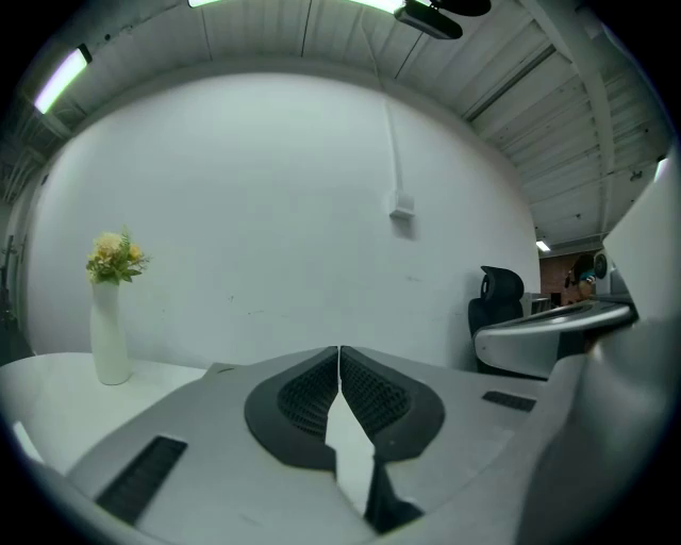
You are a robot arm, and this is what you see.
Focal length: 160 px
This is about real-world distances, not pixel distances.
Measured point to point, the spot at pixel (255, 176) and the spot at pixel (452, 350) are 40.3 inches apart.
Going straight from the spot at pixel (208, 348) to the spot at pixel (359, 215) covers 24.8 inches.
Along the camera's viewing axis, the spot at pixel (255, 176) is 17.7 inches out.
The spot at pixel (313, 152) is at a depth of 20.0 inches.
